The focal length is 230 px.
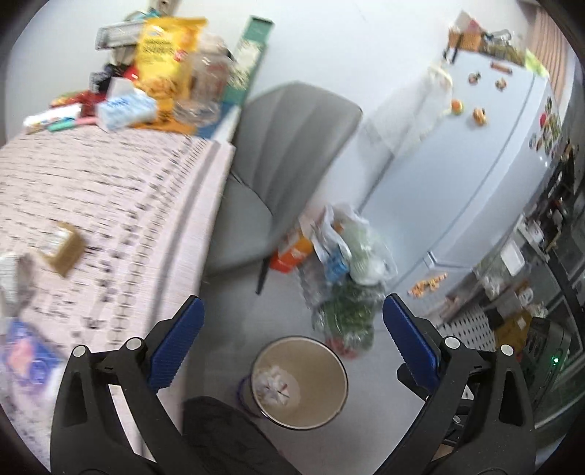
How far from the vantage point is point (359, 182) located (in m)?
1.090

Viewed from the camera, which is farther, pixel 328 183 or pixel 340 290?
pixel 328 183

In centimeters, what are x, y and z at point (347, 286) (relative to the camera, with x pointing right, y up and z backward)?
(23.2, -21.8, -91.0)

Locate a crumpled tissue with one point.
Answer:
[14, 277]

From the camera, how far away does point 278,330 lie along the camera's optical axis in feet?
3.122

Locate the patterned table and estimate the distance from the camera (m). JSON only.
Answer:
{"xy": [128, 183], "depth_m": 0.245}

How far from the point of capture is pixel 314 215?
3.957 ft

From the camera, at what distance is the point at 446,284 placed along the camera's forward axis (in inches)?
35.11

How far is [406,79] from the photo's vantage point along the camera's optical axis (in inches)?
28.33

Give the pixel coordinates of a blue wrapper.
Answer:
(26, 357)

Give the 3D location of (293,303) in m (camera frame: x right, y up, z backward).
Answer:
(0.005, -0.342, -1.086)

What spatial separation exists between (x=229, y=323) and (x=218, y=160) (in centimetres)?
74.4

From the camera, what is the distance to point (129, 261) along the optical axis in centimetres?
17.6

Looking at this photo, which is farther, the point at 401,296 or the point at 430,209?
the point at 401,296

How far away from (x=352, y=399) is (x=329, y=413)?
52.5cm

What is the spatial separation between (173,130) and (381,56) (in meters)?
0.845

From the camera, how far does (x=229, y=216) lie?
713 millimetres

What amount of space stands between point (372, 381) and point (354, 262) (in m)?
0.629

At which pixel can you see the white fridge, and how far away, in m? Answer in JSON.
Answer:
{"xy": [475, 164], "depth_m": 0.551}

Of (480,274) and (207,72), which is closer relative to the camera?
(207,72)

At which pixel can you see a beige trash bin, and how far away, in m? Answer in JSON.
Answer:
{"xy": [331, 368], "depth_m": 0.508}

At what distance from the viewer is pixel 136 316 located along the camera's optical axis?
0.145 metres

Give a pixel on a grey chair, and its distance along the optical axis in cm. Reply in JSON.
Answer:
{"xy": [278, 153], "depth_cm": 76.4}
